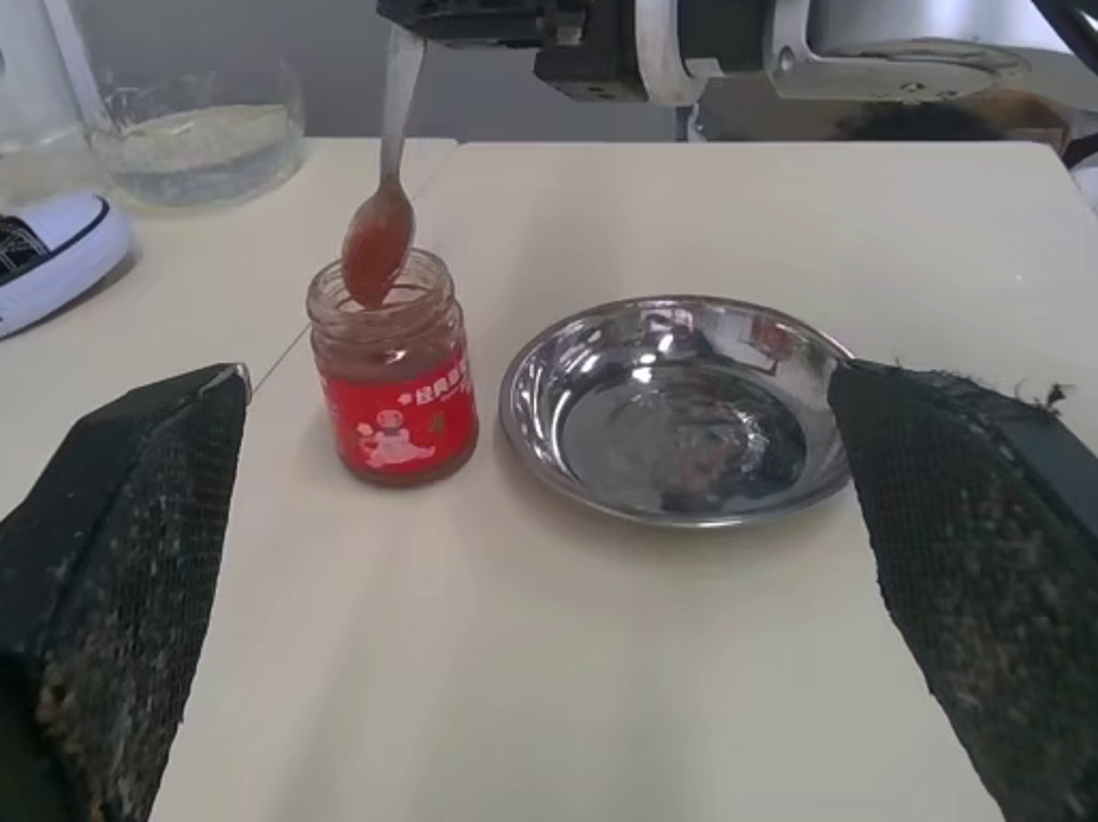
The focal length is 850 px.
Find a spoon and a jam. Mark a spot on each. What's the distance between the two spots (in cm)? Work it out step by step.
Spoon: at (379, 233), depth ~ 27.9 cm
Jam: at (394, 357), depth ~ 28.9 cm
Gap across the image ~ 4.1 cm
Depth gap = 28.9 - 27.9 = 1.0 cm
Total distance = sqrt(gap across the image**2 + depth gap**2) = sqrt(4.1**2 + 1.0**2) = 4.2 cm
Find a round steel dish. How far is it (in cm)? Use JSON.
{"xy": [669, 411], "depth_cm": 34.0}
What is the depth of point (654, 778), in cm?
22.1
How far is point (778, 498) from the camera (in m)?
0.290
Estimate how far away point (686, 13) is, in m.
0.227
